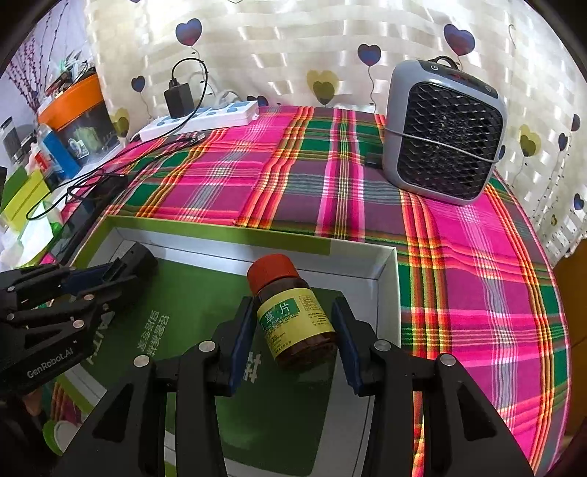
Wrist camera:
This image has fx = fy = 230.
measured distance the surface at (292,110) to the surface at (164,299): 0.379 m.
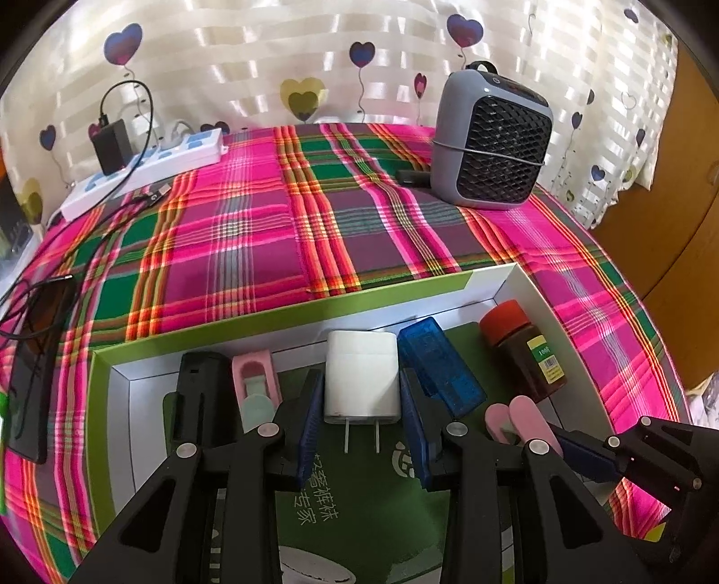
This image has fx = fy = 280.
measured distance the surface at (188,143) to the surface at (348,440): 0.357 m.
